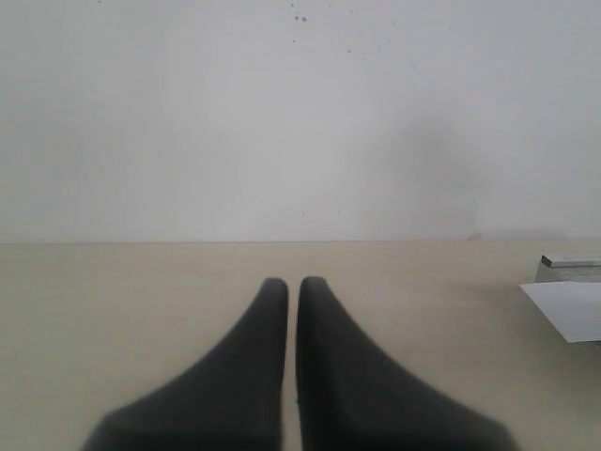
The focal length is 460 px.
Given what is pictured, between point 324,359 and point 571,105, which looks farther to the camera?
point 571,105

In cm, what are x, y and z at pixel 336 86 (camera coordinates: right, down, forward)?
(5.2, -16.0, 63.1)

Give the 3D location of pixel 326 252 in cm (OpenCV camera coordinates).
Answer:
(4.1, 7.1, 68.5)

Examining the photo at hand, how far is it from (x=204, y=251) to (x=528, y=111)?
506 mm

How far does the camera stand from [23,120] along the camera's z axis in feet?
2.035

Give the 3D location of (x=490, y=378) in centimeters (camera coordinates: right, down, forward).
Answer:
(17.8, 16.1, 43.4)

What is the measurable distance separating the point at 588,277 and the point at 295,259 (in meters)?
0.365

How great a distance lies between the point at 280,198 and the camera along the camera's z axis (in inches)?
26.96

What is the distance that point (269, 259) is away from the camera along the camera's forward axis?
65.8 cm

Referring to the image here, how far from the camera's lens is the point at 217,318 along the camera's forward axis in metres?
0.517

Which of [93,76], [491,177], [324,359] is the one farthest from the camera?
[491,177]

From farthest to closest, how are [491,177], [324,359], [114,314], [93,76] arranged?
1. [491,177]
2. [93,76]
3. [114,314]
4. [324,359]

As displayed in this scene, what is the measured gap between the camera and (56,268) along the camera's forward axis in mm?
617

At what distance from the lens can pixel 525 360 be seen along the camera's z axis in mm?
459

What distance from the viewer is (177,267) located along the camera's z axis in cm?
62.9

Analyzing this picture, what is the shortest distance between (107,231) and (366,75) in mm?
435

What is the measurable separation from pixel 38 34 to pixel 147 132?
0.563 feet

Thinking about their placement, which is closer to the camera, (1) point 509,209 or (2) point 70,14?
(2) point 70,14

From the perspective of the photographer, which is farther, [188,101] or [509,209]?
[509,209]

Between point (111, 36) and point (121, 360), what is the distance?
0.395 meters

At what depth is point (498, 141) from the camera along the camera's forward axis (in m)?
0.675

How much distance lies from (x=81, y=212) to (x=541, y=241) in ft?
2.305

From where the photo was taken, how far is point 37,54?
59.2 cm
